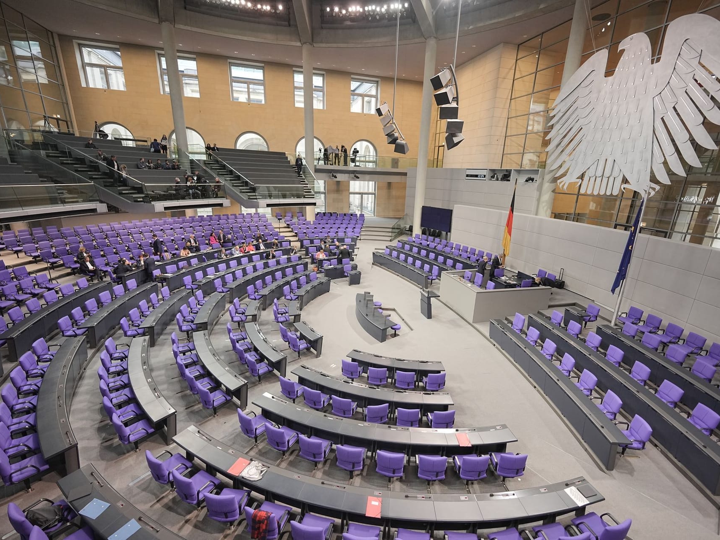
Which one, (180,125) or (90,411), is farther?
(180,125)

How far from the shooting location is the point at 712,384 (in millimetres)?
7483

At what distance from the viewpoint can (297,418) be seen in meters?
6.12

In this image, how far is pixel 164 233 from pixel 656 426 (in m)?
21.1

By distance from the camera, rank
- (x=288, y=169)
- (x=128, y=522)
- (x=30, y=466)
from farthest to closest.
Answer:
(x=288, y=169), (x=30, y=466), (x=128, y=522)

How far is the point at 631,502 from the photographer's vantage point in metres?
5.05

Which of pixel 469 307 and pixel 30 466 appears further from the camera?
pixel 469 307

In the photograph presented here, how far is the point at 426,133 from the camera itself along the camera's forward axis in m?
21.4

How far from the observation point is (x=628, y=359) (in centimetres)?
840

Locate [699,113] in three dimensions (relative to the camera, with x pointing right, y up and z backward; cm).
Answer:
(732, 336, -700)

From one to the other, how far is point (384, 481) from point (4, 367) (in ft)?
28.4

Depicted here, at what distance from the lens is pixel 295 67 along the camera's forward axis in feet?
90.1

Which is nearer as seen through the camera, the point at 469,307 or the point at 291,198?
the point at 469,307

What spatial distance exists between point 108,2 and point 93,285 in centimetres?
1668

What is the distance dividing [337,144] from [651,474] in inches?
1141

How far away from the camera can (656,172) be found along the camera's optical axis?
306 inches

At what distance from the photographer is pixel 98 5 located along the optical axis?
60.2 ft

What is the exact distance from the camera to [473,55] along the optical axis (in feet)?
70.2

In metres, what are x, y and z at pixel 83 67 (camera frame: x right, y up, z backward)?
(-18.48, 13.58, -23.95)

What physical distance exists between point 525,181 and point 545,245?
4.25m

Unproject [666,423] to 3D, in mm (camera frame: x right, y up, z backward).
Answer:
(5451, -2727, -5807)

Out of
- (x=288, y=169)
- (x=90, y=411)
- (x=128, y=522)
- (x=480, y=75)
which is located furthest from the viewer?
(x=288, y=169)

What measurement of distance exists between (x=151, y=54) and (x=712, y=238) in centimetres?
3276
